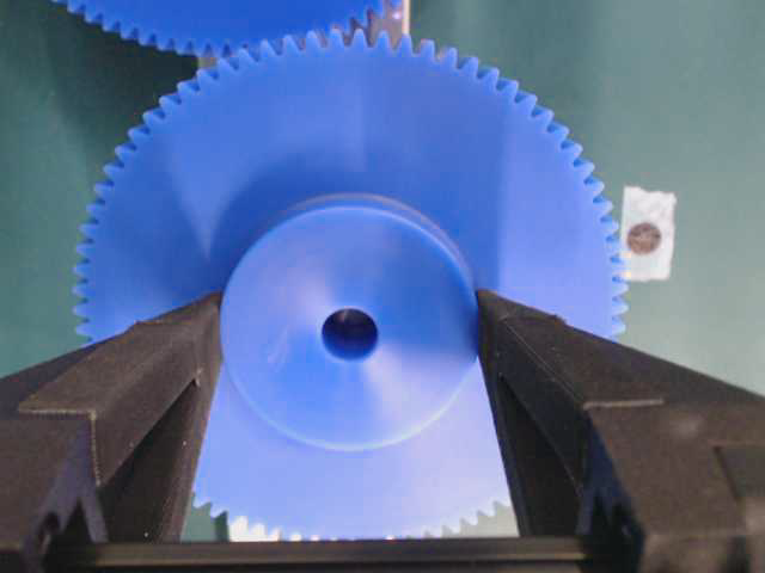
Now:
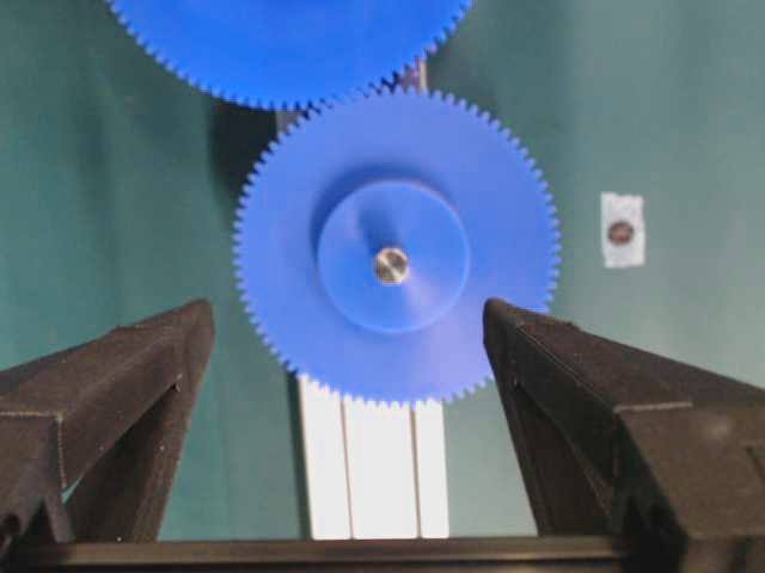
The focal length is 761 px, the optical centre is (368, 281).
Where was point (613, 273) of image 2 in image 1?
[628, 288]
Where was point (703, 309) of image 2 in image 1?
[732, 337]
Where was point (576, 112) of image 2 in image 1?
[605, 78]
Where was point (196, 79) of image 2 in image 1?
[76, 2]
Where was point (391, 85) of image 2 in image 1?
[365, 29]
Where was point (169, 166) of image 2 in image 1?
[52, 112]
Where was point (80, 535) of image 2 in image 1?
on the gripper
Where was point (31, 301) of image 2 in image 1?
out of view
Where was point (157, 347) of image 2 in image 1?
on the gripper
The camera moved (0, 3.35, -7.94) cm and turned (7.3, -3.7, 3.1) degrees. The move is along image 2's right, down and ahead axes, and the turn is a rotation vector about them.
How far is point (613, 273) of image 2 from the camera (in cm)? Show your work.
Match in image 1: (628, 288)
Lens distortion: small
Corrected for the turn = (628, 288) rotated by (-7.3, 3.7, -3.1) degrees = (689, 371)
Shift in y = 371 - 273 = 98 px
Pixels from centre = 371 - 281 = 90 px
Depth = (focal length * move down - pixels from centre * move ahead) / shift = (761 * 3.35 - 90 * (-7.94)) / 98 = (2549.35 - (-714.6)) / 98 = 3263.95 / 98 = 33.3 cm
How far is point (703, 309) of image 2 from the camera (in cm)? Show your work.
Match in image 1: (732, 337)
Lens distortion: small
Corrected for the turn = (732, 337) rotated by (-7.3, 3.7, -3.1) degrees = (806, 417)
Shift in y = 417 - 309 = 108 px
Pixels from centre = 417 - 281 = 136 px
Depth = (focal length * move down - pixels from centre * move ahead) / shift = (761 * 3.35 - 136 * (-7.94)) / 108 = (2549.35 - (-1079.84)) / 108 = 3629.19 / 108 = 33.6 cm
